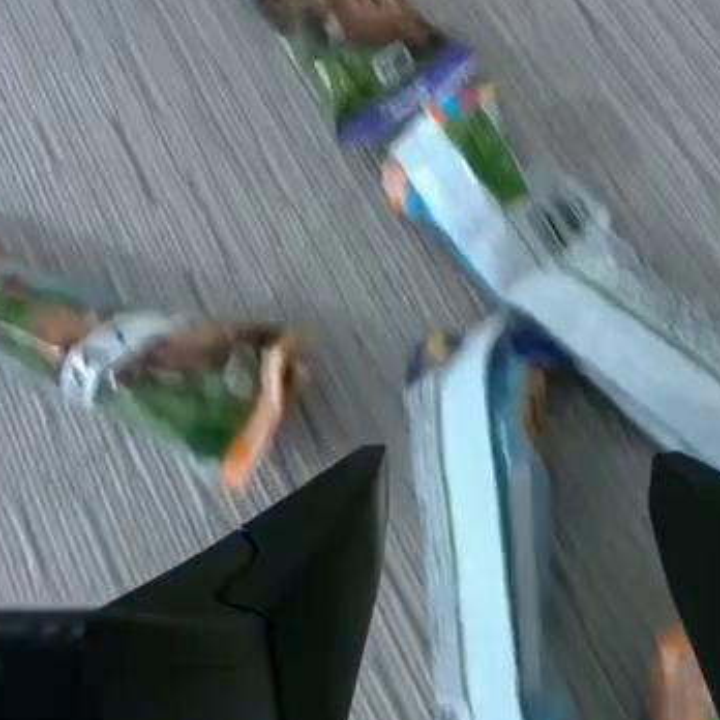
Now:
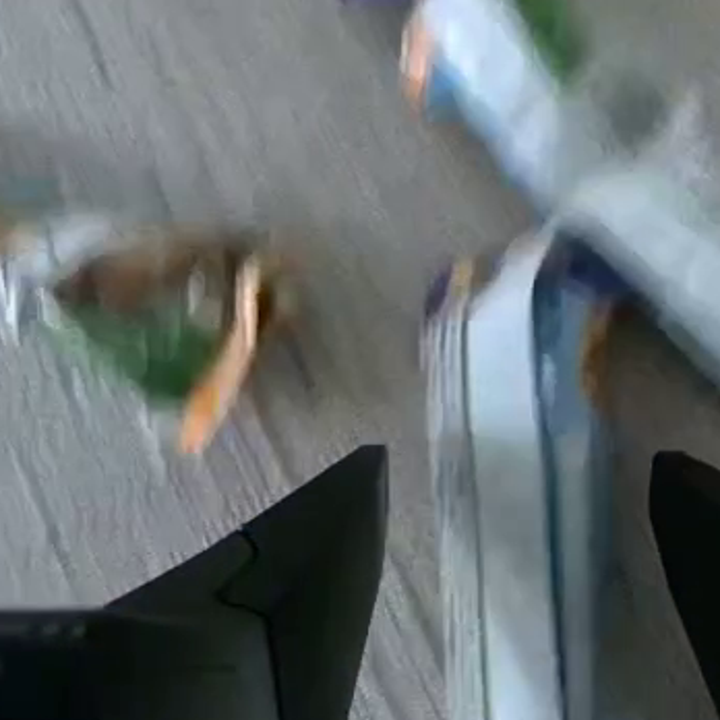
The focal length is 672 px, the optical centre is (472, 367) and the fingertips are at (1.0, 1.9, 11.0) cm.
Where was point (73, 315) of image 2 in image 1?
[138, 386]
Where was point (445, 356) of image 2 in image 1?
[423, 411]
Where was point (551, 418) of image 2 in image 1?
[504, 457]
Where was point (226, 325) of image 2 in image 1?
[256, 393]
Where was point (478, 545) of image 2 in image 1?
[454, 554]
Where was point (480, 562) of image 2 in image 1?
[455, 569]
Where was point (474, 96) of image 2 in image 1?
[438, 218]
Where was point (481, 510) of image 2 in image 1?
[454, 527]
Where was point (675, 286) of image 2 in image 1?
[591, 358]
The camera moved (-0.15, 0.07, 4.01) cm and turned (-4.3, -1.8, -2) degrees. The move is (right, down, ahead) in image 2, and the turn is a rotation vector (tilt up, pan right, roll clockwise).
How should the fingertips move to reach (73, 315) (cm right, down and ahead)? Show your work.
In image 1: (138, 386)
Lens distortion: small
With the camera's turn undone = (138, 386) rotated by (4.3, 1.8, 2) degrees = (164, 324)
Disparity in x = 164 − 73 = 91 px
Pixels from centre = 164 − 472 = -308 px
Depth = (focal length × move right − pixels from centre × move ahead) ÷ disparity = (672 × (-0.15) − (-308) × 4.01) ÷ 91 = (-100.8 − (-1235.08)) ÷ 91 = 1134.28 ÷ 91 = 12.5 cm
Right of the camera = (x − centre x) × depth ÷ focal length = (73 − 472) × 12.5 ÷ 672 = -7.4 cm
Down from the camera = (y − centre y) × depth ÷ focal length = (315 − 367) × 12.5 ÷ 672 = -1.0 cm
From the fingertips = (right, down, depth) − fingertips = (-7.4, -1.0, 12.5) − (1.0, 1.9, 11.0) = (-8.4, -2.9, 1.5) cm
Between the fingers? no
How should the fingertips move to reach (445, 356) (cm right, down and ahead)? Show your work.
In image 1: (423, 411)
Lens distortion: small
With the camera's turn undone = (423, 411) rotated by (4.3, 1.8, 2) degrees = (444, 359)
Disparity in y = 359 − 356 = 3 px, too small to triangulate
Depth ≈ 11.2 cm
Right of the camera = (x − centre x) × depth ÷ focal length = (445 − 472) × 11.2 ÷ 672 = -0.4 cm
Down from the camera = (y − centre y) × depth ÷ focal length = (356 − 367) × 11.2 ÷ 672 = -0.2 cm
From the fingertips = (right, down, depth) − fingertips = (-0.4, -0.2, 11.2) − (1.0, 1.9, 11.0) = (-1.4, -2.1, 0.2) cm
Between the fingers? no
